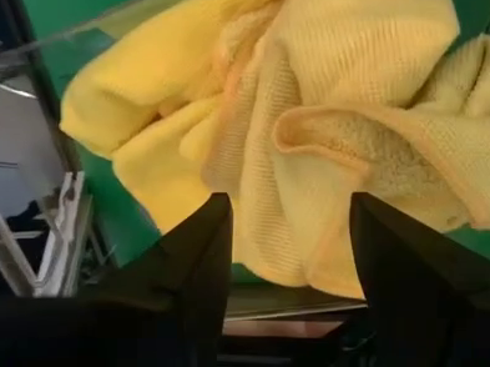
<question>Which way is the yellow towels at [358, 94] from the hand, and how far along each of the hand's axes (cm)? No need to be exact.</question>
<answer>2 cm to the right / 2 cm up / 3 cm forward</answer>
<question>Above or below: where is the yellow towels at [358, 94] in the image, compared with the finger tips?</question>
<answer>above</answer>
